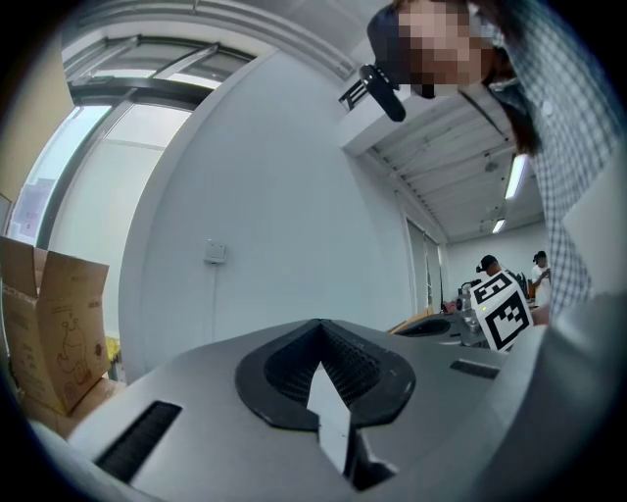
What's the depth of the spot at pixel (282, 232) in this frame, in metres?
0.714
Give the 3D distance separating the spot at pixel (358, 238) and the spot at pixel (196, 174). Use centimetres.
103.5
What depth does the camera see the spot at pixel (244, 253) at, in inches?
23.3
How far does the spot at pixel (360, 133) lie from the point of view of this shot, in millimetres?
1070
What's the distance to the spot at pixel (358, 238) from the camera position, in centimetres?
105.6
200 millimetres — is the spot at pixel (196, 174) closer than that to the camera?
No
